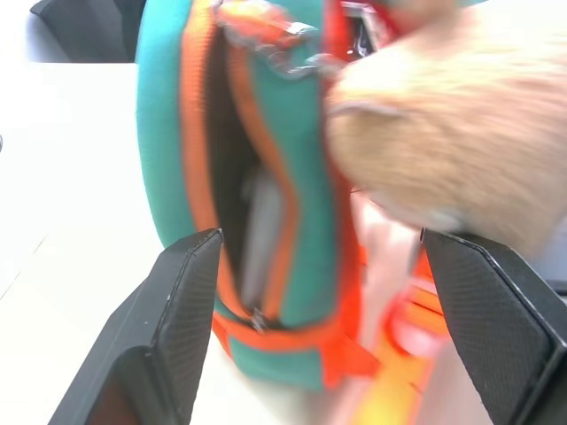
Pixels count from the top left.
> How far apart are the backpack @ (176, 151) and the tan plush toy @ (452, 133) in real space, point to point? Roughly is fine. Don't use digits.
Eight centimetres.
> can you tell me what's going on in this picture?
a teal bag with orange trim sits open on a white surface, with a blurry tan fuzzy thing beside it and two dark gripper fingers in front.
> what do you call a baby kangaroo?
a joey
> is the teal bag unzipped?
yes, it's open
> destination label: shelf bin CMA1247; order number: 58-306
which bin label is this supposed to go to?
it should go to shelf bin CMA1247.
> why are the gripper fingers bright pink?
they're not pink, they're dark grey
